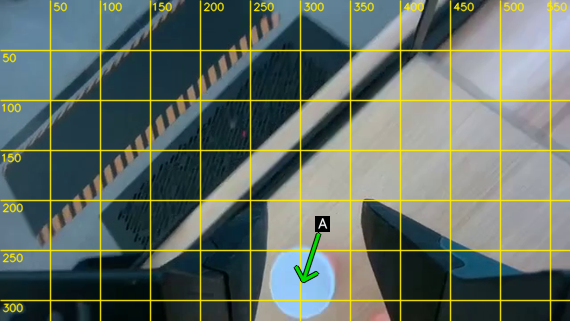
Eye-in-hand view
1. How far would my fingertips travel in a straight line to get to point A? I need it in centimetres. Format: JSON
{"answer_cm": 2.9}
